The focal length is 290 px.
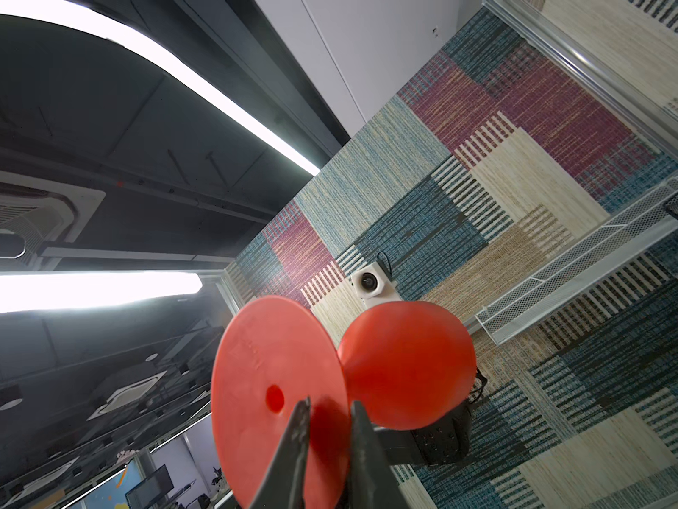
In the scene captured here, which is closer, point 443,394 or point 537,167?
point 443,394

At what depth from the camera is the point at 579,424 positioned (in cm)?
62.6

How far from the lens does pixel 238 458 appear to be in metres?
0.108

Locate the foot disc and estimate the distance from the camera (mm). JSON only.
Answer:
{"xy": [270, 353], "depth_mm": 107}

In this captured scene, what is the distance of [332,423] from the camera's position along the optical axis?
0.090 meters

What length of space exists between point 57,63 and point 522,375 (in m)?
2.714

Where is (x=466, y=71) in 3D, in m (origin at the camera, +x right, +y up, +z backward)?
(0.314, 0.425, -0.715)

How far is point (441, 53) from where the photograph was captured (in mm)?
734

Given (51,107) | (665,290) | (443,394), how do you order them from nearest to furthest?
(443,394) < (665,290) < (51,107)

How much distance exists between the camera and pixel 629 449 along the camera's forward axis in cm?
59.9

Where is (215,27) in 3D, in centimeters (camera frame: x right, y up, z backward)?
(-81.7, 139.3, -182.9)

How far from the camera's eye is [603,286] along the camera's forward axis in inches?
24.44

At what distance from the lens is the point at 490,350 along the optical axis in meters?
0.684

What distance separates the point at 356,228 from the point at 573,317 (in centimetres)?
52.0

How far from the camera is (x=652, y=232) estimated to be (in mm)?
551

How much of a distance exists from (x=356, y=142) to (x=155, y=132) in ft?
7.903

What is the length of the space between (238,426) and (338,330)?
69.8 cm

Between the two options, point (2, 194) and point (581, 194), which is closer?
point (581, 194)
